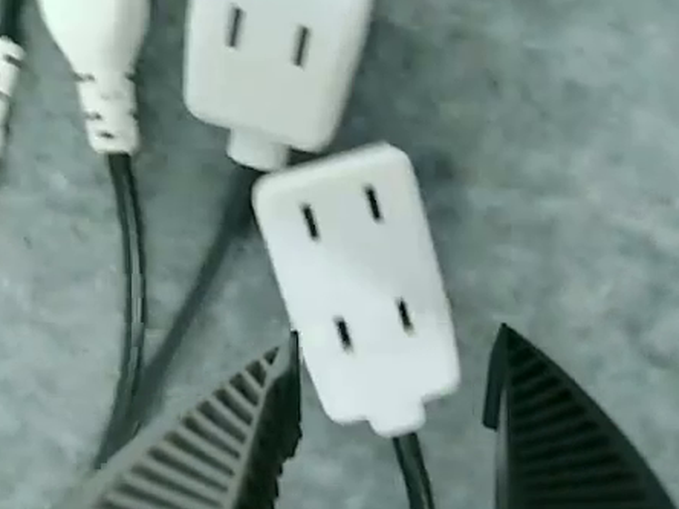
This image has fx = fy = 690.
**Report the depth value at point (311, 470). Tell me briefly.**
The z-distance from the camera to point (311, 470) is 14.1 cm.

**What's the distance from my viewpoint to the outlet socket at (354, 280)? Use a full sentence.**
The distance from the camera to the outlet socket at (354, 280) is 12.4 cm.

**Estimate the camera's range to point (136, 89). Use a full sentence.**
The estimated depth of point (136, 89) from the camera is 11.7 cm.

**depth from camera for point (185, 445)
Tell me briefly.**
Point (185, 445) is at a depth of 9.6 cm.

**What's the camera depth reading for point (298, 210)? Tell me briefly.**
The camera's distance to point (298, 210) comes out to 12.0 cm.

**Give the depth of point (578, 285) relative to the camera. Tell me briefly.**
Looking through the camera, point (578, 285) is about 12.4 cm away.

